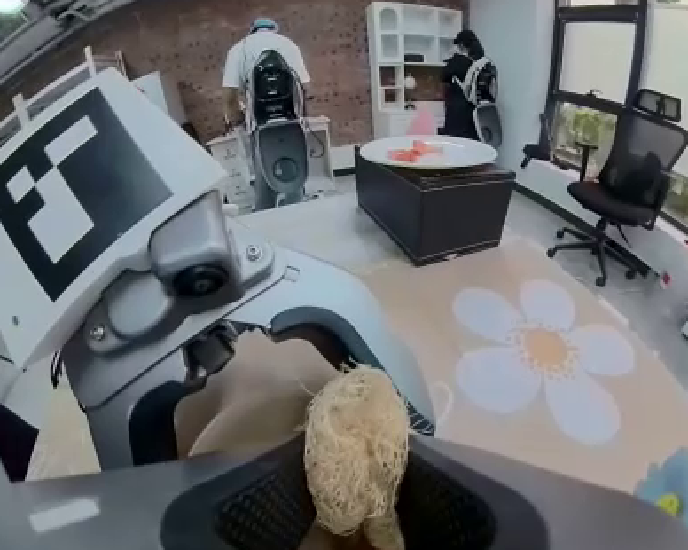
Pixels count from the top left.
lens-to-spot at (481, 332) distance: 212 millimeters.
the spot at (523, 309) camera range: 227 millimeters.
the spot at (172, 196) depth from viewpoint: 84 millimeters.
